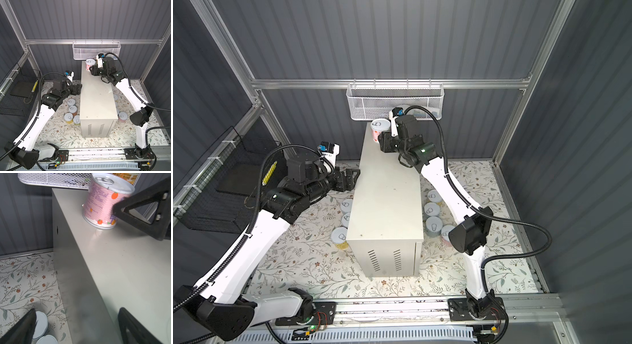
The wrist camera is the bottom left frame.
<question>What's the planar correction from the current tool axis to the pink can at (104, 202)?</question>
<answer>Right by 4.6cm and up by 9.4cm</answer>
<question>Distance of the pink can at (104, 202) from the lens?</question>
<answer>Roughly 15.5cm</answer>
